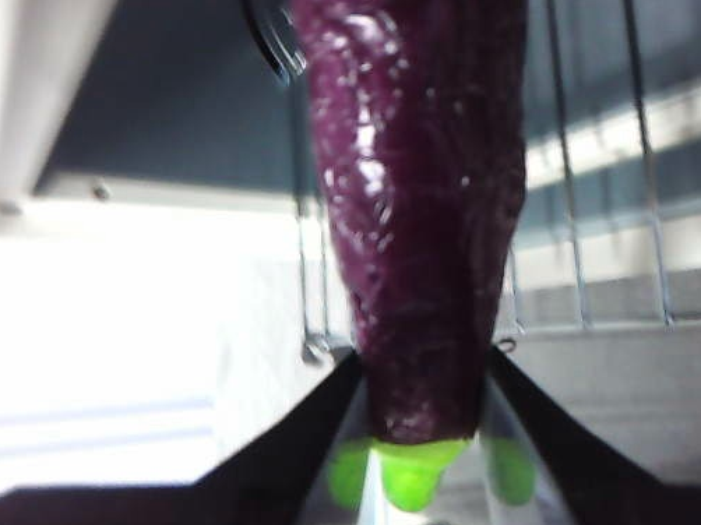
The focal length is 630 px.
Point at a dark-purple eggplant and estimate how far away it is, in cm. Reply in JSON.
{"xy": [411, 187], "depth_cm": 9.4}
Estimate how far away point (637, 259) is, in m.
0.231
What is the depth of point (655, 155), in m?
0.226
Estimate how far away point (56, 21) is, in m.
0.112
